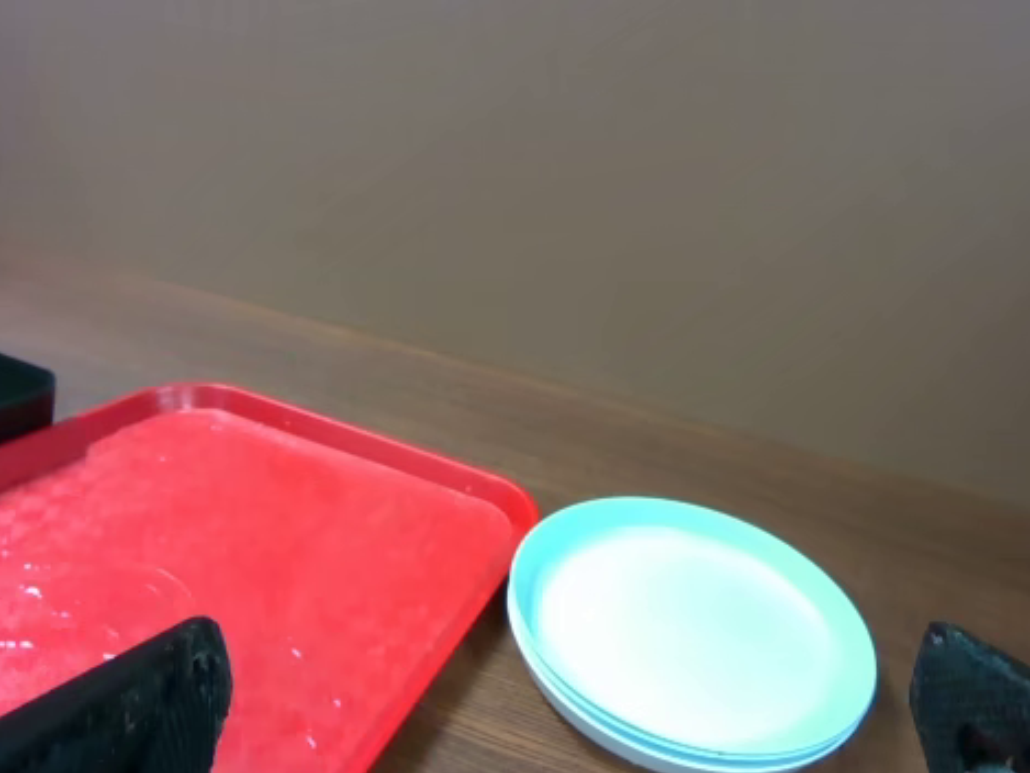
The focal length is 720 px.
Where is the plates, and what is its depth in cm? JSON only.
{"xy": [692, 640], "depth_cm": 35.8}
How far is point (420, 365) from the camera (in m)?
0.624
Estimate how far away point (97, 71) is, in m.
0.685
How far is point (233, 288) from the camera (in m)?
0.737
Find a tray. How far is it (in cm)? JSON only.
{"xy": [207, 574], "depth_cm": 35.0}
